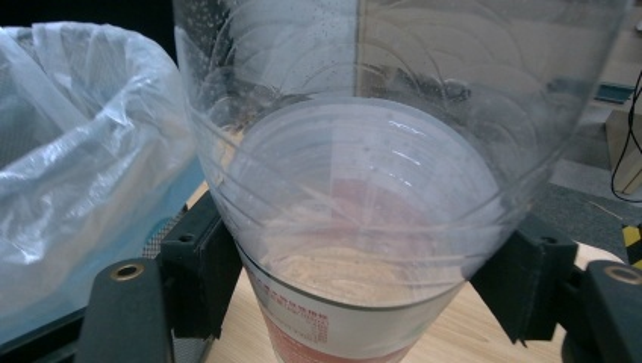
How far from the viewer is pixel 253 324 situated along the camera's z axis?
34.9cm

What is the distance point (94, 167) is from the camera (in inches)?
5.39

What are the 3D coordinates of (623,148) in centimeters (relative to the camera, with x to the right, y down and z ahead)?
(136.5, -14.5, 147.4)

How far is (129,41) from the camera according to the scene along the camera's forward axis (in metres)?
0.215

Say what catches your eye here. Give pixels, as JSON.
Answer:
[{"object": "bottle", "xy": [364, 188]}]

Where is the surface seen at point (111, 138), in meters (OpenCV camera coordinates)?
(-0.091, -0.019, 0.143)

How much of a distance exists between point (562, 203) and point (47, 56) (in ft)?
5.420

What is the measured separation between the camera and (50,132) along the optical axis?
0.946ft

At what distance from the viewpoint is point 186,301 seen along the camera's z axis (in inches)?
2.82

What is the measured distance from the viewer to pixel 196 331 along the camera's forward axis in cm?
7.4

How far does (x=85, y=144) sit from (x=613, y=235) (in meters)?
1.647

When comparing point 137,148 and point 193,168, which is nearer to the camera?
point 137,148

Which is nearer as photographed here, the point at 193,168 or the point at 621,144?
the point at 193,168

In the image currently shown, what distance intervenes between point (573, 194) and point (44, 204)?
1732 millimetres

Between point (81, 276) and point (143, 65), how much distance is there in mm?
114

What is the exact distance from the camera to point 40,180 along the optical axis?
123 mm

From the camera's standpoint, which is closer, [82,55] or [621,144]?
[82,55]

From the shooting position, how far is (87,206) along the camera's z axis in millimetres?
137
